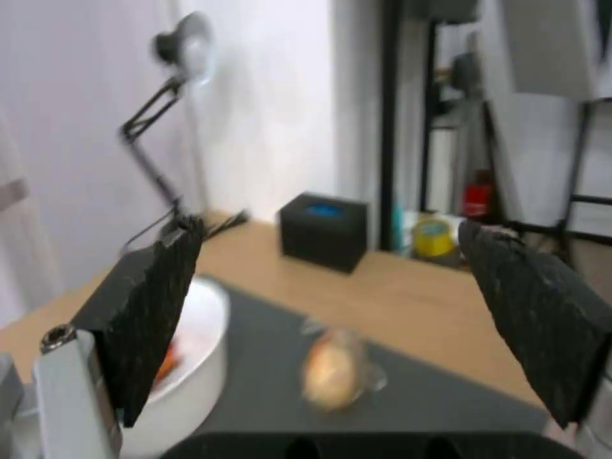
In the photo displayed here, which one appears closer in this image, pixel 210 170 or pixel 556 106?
pixel 210 170

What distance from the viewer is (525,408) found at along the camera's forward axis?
42.5 cm

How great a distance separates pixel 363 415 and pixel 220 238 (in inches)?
23.93

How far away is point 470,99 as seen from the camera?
7.041ft

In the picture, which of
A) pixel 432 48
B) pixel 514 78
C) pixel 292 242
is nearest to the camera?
pixel 292 242

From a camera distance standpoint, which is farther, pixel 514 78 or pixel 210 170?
pixel 514 78

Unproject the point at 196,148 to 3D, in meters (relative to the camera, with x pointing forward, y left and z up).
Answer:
(1.052, 0.374, 0.207)

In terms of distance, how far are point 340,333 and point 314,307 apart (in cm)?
16.4

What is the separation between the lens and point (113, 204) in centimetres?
107.2

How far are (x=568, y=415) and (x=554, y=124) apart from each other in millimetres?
2863

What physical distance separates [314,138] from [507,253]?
736 mm

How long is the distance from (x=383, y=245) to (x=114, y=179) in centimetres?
91.3

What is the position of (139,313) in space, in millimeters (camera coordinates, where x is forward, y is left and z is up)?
(80, 43, -16)

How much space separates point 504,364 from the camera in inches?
19.15

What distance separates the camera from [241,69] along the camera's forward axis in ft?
2.860

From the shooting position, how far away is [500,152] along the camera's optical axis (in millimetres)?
2426

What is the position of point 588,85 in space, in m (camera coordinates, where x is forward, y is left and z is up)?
(1.250, -1.134, 0.440)

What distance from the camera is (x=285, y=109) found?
0.832m

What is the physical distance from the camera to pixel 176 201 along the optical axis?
90.7 cm

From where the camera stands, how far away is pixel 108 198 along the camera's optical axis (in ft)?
3.463

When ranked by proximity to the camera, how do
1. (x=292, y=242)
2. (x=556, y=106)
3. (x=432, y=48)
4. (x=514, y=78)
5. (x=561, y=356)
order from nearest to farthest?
1. (x=561, y=356)
2. (x=292, y=242)
3. (x=432, y=48)
4. (x=514, y=78)
5. (x=556, y=106)

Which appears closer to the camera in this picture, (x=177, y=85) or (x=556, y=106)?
(x=177, y=85)

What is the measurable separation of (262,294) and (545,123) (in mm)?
2553
